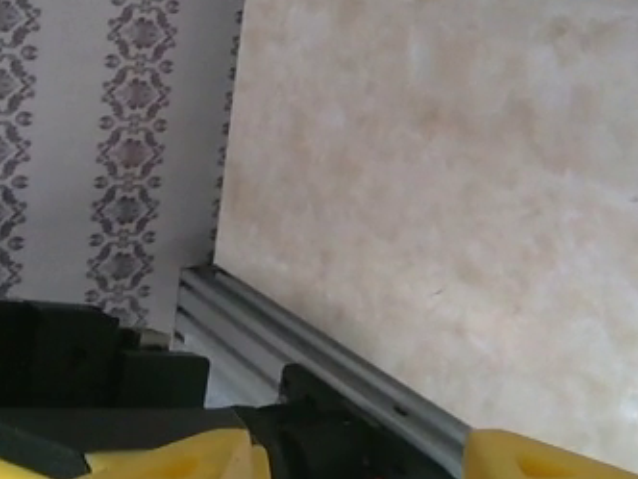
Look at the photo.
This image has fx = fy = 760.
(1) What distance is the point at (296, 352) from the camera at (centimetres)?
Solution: 66.7
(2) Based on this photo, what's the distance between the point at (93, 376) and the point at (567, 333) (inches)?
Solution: 12.8
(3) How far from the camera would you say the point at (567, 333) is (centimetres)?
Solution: 44.1
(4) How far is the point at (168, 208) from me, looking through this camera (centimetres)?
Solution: 81.0
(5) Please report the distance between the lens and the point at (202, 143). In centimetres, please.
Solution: 80.9
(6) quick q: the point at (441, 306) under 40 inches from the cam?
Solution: yes
